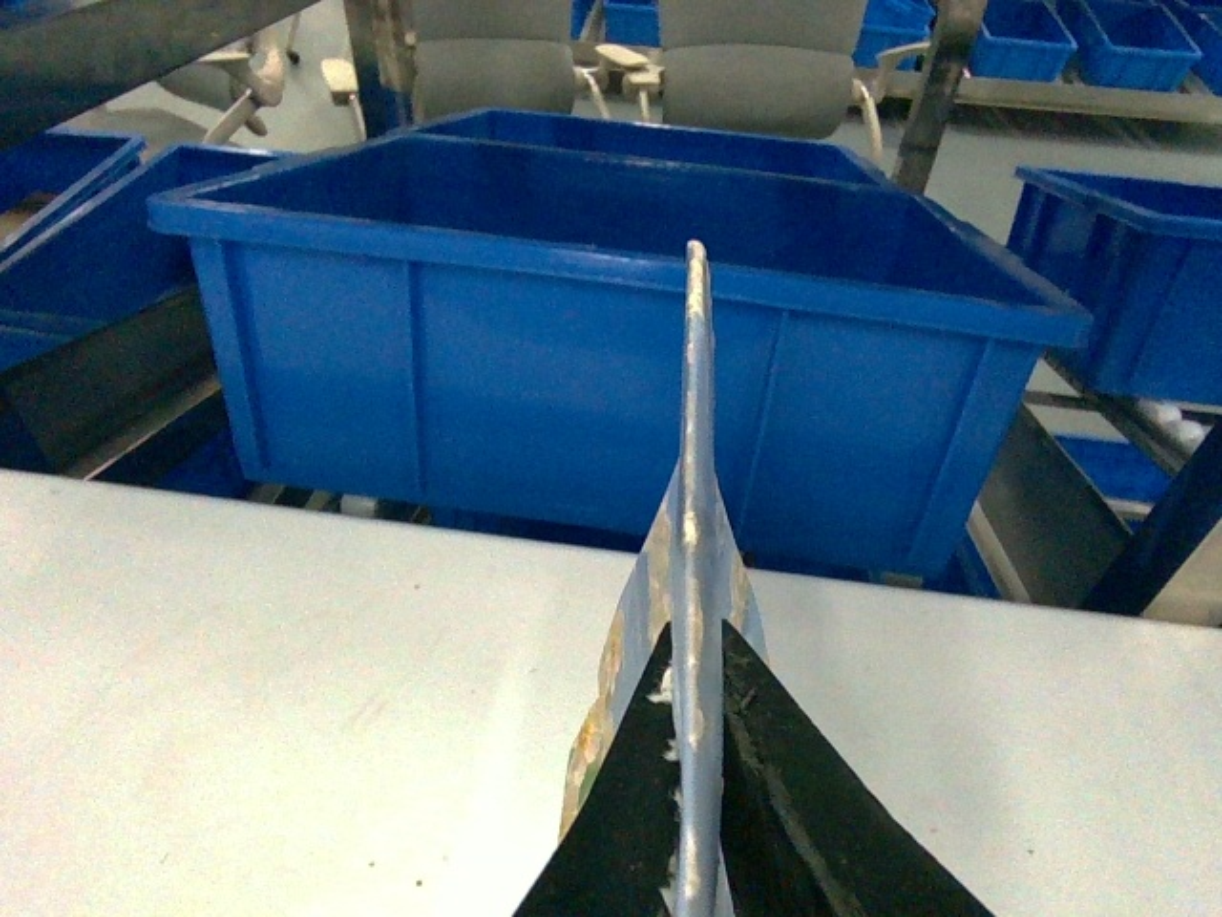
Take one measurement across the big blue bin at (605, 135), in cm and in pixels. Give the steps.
Physical size ~ 48.2 cm
Edge pixels: (451, 117), (875, 167)
Size in pixels = sqrt((875 - 451)**2 + (167 - 117)**2) = 427 px
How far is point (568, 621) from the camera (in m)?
0.35
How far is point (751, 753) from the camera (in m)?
0.07
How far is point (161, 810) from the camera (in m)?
0.28
